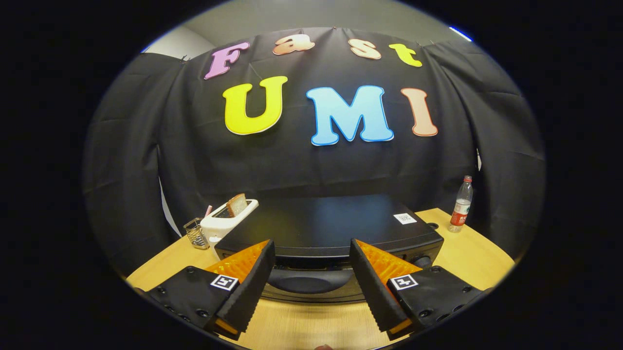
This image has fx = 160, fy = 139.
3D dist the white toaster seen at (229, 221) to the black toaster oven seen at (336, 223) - 24.3 cm.
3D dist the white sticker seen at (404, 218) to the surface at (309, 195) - 47.4 cm.
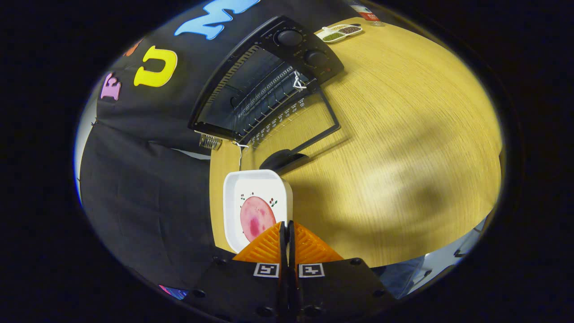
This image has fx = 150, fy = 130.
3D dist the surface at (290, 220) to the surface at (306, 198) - 10.7 cm.
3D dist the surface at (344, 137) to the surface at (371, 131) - 4.3 cm.
